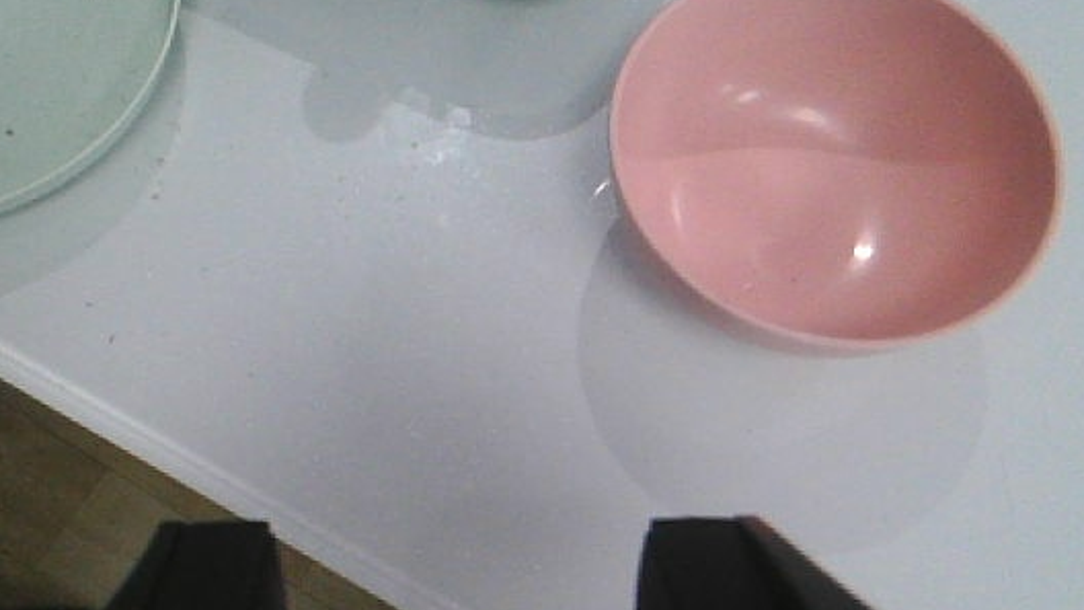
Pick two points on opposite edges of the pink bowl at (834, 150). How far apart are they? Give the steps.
True size ≈ 13.5 cm
Opposite edges: (612, 153), (1056, 153)
Apparent size = 1056 - 612 = 444 px
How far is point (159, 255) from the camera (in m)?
0.355
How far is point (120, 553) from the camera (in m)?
1.097
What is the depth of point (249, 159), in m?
0.368
